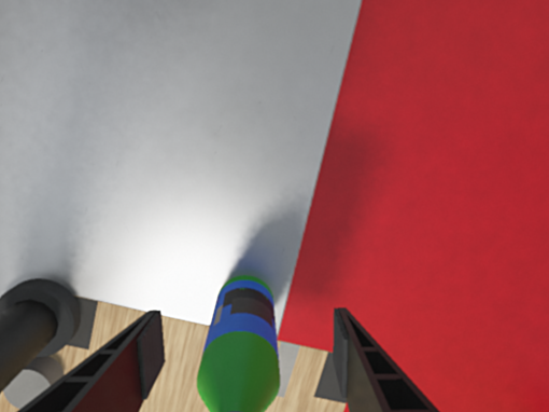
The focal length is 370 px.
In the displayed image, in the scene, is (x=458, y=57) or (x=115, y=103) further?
(x=458, y=57)

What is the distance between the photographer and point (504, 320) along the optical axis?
3.957 feet

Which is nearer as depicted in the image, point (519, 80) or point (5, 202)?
point (5, 202)

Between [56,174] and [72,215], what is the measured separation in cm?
4.8

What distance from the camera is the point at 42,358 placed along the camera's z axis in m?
0.445

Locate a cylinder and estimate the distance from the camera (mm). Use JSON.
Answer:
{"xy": [33, 381], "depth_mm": 426}

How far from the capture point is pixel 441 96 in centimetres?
104.9

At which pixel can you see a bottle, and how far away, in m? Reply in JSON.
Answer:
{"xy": [240, 349], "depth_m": 0.299}

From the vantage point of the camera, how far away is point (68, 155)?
1.329 ft

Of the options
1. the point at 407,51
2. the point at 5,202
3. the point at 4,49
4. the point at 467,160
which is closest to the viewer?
the point at 4,49

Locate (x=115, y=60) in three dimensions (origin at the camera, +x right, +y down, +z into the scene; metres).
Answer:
(-0.165, -0.151, 0.387)

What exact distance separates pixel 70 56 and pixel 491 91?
1.073 meters

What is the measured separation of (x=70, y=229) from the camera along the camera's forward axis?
1.385 ft

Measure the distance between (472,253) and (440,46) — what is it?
2.028ft

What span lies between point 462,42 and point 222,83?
2.966 ft

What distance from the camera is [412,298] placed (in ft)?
3.858

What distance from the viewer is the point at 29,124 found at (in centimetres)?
39.7

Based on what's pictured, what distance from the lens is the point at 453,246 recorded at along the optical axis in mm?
1145

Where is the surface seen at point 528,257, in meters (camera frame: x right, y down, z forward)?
(0.791, 0.159, 1.163)
